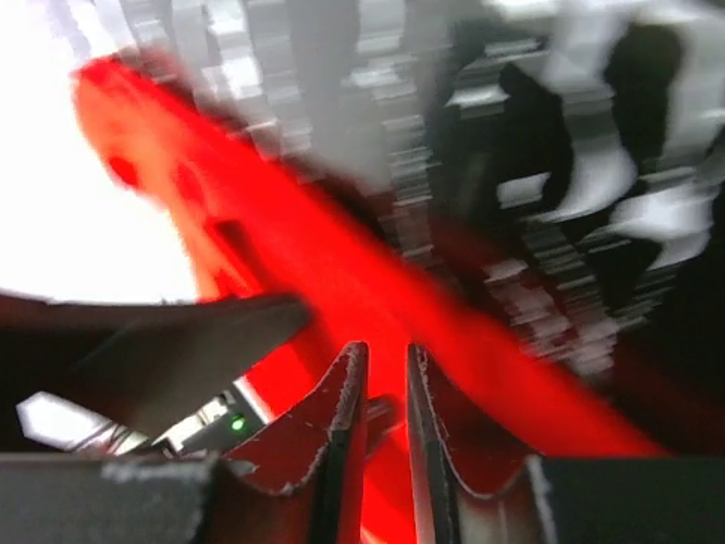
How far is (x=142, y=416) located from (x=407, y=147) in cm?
14.2

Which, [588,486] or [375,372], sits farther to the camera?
[375,372]

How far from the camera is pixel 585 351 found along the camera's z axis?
9.6 centimetres

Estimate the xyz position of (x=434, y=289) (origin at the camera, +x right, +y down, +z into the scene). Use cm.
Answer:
(1.6, 0.4, 12.7)

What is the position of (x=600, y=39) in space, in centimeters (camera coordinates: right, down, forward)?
(2.7, -2.6, 6.5)

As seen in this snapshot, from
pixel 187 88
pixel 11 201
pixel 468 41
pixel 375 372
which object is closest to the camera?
pixel 468 41

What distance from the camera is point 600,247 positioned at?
8.1 cm

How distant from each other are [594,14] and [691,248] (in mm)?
30

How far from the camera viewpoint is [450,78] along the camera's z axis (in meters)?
0.090

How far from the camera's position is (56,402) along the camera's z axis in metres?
0.180

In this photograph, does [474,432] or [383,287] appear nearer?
[474,432]

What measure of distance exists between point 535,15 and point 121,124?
0.238 m

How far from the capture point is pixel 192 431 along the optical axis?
54.1 centimetres

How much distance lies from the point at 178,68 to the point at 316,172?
8.8 centimetres

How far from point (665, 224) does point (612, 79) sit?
0.019 meters

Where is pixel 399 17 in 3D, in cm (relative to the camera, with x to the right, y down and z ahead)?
(0.6, -4.1, 9.3)

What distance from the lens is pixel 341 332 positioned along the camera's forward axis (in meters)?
0.195

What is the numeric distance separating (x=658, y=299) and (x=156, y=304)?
157 mm

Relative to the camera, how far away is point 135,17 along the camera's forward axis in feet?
0.724

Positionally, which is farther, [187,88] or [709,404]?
[187,88]

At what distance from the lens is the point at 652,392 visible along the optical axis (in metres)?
0.087

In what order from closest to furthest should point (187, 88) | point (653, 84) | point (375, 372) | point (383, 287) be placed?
point (653, 84), point (383, 287), point (375, 372), point (187, 88)

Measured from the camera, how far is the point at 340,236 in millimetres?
146
